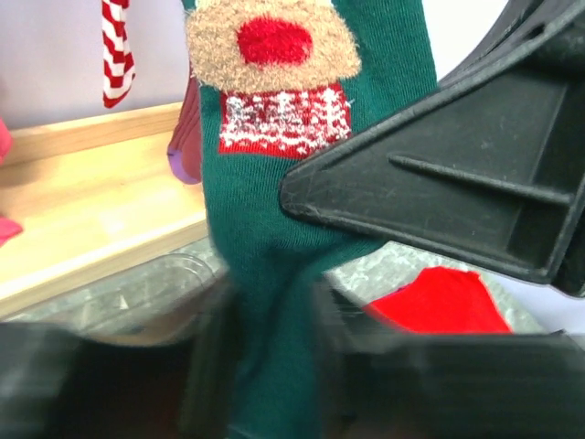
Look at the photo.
the spot at pixel <51, 34> camera range: 17.4in
closer to viewer the spot at pixel <96, 216> vs the spot at pixel <348, 318>: The spot at pixel <348, 318>
distance camera to the spot at pixel <273, 133>: 4.2in
est. distance the spot at pixel <273, 133> to the spot at pixel <96, 216>: 18.8in
